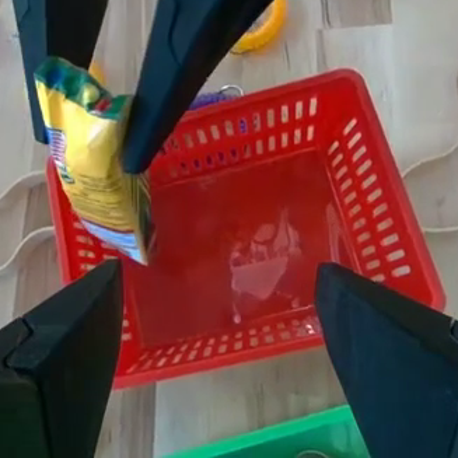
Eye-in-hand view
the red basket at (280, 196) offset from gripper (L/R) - right by 4.7 cm
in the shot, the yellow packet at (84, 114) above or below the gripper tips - above
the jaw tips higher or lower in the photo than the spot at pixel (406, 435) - higher
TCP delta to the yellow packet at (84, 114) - left by 3.6 cm, up by 3.7 cm, forward by 3.1 cm
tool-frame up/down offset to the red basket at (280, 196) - down by 2.4 cm
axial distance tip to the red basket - 14.1 cm
